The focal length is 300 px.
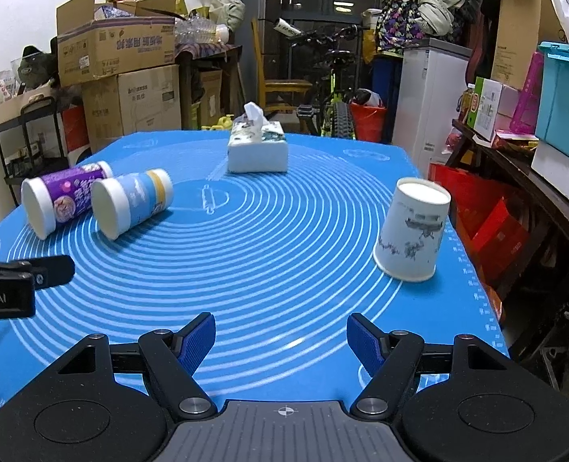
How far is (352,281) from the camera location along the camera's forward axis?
0.823 ft

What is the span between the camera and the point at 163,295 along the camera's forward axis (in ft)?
0.746

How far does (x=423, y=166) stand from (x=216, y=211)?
53.36 inches

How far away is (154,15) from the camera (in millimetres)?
965

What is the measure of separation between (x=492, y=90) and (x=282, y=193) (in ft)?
2.874

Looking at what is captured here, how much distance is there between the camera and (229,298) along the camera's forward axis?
0.753 ft

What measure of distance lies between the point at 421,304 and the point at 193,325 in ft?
0.628

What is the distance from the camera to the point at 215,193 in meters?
0.386

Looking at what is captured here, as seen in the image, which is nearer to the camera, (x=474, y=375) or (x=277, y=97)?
(x=474, y=375)

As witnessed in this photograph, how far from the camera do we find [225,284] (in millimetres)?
244

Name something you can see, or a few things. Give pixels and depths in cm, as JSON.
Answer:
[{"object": "paper cup", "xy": [411, 228], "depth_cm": 23.2}, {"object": "tissue box", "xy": [257, 152], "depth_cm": 42.5}, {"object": "bench", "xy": [286, 256], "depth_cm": 27.6}]

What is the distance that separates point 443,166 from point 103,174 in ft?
3.491

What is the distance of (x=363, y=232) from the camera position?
12.47 inches

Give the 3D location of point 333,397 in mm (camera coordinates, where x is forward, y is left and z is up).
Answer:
(160, -29, -100)

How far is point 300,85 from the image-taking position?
199.1cm

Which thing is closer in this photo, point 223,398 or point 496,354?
point 496,354

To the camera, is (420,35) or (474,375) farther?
(420,35)

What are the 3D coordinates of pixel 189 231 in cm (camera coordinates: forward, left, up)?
(30.8, 10.1, 0.0)
